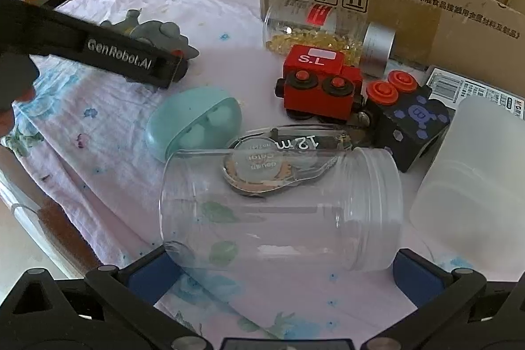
**Would you say the red toy train is wider than 1 in?**
yes

**How far is the frosted plastic container seen at (479, 196) away from the cardboard box seen at (464, 14)?**
5.7 in

**what is distance of the frosted plastic container seen at (479, 196) to the camera**
5.1 in

